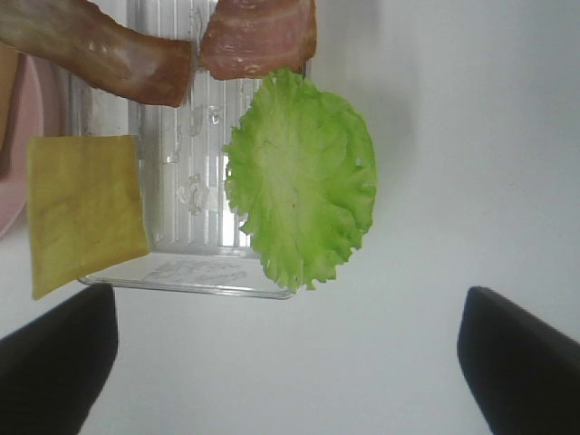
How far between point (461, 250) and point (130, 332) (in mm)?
228

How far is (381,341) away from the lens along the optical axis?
0.950 feet

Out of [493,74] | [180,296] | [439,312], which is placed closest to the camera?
[493,74]

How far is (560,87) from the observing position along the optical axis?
0.842 feet

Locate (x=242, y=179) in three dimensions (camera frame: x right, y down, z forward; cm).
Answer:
(-2.9, -1.3, 27.2)

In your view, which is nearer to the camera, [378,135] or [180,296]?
[378,135]

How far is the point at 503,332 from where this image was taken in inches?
3.98

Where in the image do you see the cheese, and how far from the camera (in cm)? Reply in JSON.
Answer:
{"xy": [82, 208], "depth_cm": 25.3}

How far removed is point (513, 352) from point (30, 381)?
9.5cm

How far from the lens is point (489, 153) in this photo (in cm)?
26.6

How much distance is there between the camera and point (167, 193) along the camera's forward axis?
0.301 m

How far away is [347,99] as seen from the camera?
0.905ft

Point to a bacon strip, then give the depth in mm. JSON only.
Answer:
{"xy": [101, 50], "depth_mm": 263}

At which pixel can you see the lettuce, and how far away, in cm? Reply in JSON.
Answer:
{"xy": [304, 177], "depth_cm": 22.8}

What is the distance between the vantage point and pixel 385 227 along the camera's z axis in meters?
0.281

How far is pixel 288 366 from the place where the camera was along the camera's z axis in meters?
0.302

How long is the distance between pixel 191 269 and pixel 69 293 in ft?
0.345

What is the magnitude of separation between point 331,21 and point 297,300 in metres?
0.175

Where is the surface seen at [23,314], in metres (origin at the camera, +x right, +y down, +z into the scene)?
(-0.193, 0.082, 0.331)

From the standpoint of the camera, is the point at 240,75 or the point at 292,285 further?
the point at 240,75
